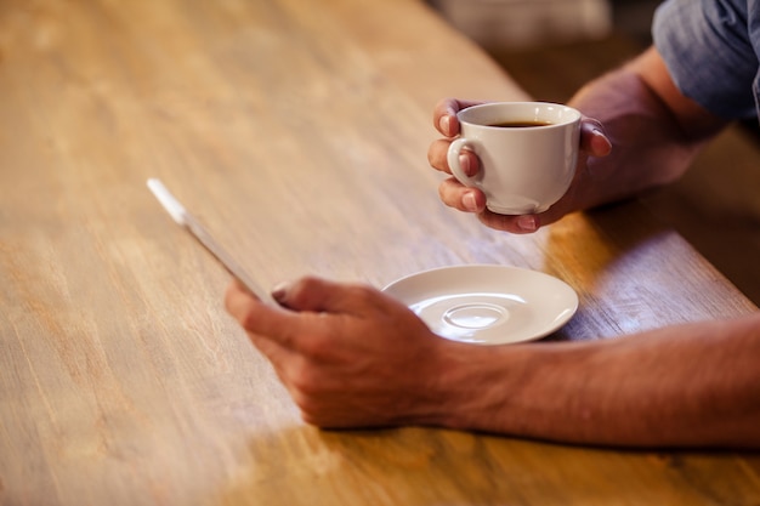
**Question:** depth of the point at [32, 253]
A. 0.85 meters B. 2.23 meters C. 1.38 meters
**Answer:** C

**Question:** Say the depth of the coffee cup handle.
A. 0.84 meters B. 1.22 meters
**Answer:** B

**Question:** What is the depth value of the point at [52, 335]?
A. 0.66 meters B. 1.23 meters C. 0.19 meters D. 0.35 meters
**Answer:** B

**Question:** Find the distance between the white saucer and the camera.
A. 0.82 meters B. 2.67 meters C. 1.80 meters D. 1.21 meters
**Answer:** D

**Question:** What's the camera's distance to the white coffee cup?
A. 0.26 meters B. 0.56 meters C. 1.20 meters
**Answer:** C

